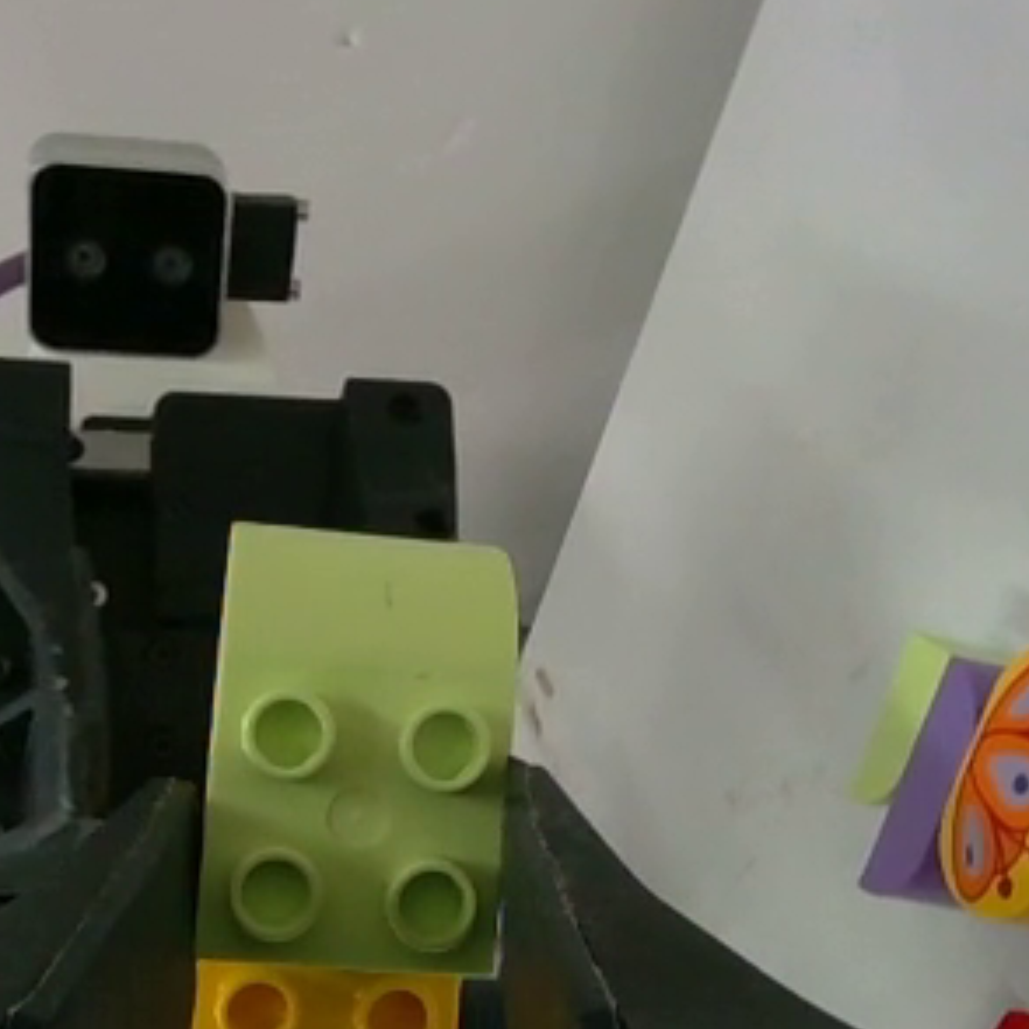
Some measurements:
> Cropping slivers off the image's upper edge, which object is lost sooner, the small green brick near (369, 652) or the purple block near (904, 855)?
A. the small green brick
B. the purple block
A. the small green brick
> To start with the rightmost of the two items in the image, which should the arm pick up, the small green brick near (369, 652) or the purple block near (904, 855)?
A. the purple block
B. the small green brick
A. the purple block
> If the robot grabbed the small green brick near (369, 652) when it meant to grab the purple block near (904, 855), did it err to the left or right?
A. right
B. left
B. left
